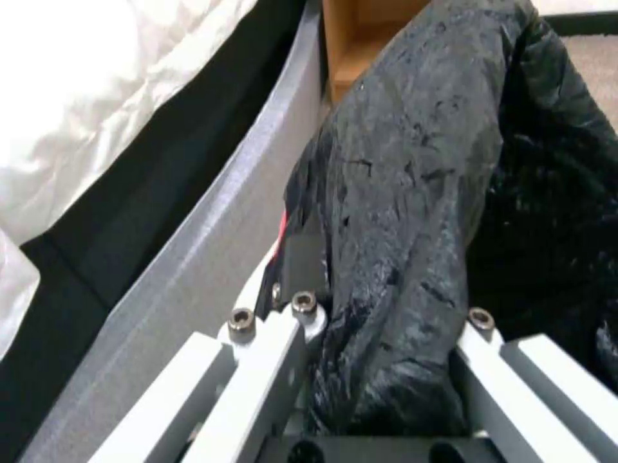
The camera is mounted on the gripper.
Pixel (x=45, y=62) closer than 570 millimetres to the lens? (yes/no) Yes.
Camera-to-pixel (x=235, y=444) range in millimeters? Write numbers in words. Sixty-five millimetres.
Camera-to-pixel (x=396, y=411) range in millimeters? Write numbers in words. Eighty millimetres.
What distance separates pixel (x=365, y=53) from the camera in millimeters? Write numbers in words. Nine hundred twenty-three millimetres.
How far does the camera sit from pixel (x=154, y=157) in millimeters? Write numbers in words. Four hundred nine millimetres.
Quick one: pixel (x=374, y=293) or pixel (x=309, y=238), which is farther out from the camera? Pixel (x=309, y=238).
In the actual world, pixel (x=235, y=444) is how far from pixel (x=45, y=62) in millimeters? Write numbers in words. Two hundred eighty-nine millimetres.
